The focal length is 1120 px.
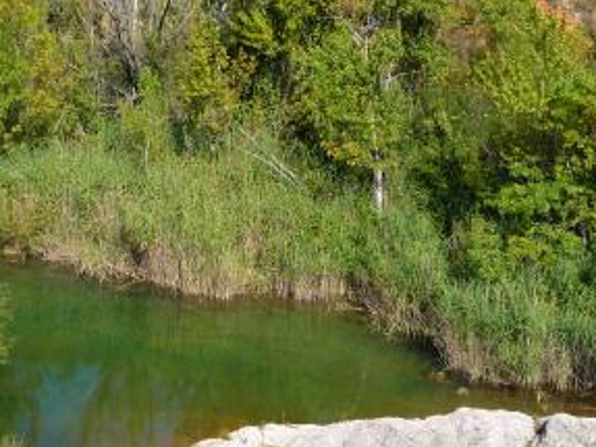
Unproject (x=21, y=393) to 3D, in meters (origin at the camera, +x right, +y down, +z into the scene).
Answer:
(-3.88, 2.39, 15.69)

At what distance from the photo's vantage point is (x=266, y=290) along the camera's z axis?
20.0 meters

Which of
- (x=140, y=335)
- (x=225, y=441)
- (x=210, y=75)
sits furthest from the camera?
(x=210, y=75)

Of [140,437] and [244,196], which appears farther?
[244,196]

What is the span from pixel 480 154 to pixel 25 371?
8.76 meters

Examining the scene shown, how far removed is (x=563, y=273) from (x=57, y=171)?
1018 centimetres

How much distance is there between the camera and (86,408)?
15403 millimetres

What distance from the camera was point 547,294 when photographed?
17.1 metres

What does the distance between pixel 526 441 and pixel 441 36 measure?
13261 millimetres

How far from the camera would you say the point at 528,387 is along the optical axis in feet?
52.8

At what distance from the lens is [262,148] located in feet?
73.7

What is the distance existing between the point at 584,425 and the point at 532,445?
573 mm

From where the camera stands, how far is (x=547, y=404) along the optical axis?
51.1 ft

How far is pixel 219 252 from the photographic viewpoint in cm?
1982

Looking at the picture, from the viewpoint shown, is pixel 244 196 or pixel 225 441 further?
pixel 244 196

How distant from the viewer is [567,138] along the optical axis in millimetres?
17282

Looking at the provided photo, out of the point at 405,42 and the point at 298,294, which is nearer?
the point at 298,294

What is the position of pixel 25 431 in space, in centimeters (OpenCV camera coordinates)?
(-345, 263, 1421)

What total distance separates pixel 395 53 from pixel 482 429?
10.2 m

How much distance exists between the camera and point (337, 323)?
62.3 feet

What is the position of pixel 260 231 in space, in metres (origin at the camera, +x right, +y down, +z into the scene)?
(-0.69, 0.15, 20.38)

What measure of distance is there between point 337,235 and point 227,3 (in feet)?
25.1

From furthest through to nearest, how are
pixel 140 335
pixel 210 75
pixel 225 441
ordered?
pixel 210 75 → pixel 140 335 → pixel 225 441
